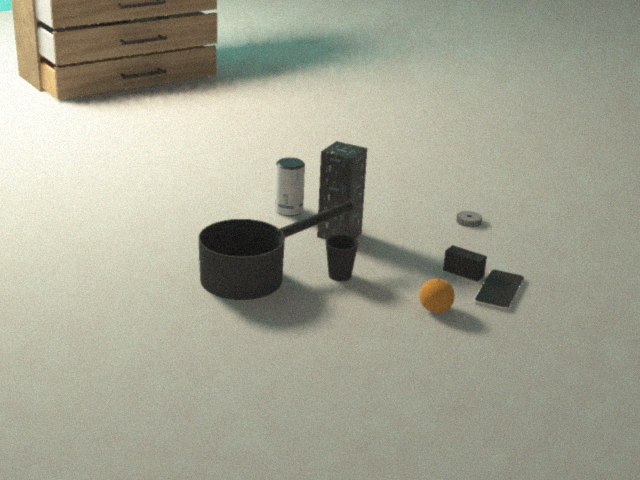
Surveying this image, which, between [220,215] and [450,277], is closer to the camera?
[450,277]

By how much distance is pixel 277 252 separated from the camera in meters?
1.93

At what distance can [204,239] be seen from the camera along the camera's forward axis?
199.5 centimetres

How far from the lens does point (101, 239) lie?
2136 mm

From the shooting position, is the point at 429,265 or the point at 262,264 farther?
the point at 429,265

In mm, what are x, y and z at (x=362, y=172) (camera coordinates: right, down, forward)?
(91, -144, 2133)

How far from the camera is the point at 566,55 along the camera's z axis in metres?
3.59

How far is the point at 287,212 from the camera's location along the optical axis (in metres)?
2.27

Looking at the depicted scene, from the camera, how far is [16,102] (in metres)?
2.89

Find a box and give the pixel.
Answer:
(342, 188)

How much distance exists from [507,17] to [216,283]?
8.330ft

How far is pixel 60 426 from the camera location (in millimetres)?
1558

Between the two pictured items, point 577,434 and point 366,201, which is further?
point 366,201

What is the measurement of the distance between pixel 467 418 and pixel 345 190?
653 mm

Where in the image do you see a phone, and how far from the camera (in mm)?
(499, 290), 1991 mm

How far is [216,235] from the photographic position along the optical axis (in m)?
2.03

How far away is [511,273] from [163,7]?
1.47 m

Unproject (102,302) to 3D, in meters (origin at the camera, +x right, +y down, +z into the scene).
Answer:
(-0.415, 0.119, 1.901)

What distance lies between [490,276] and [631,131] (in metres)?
1.08
